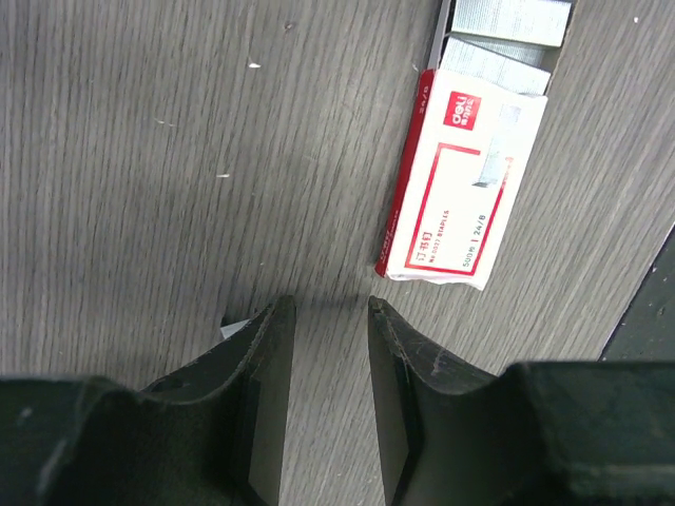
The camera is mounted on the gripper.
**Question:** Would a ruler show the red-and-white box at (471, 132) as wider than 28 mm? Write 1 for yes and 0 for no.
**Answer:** 1

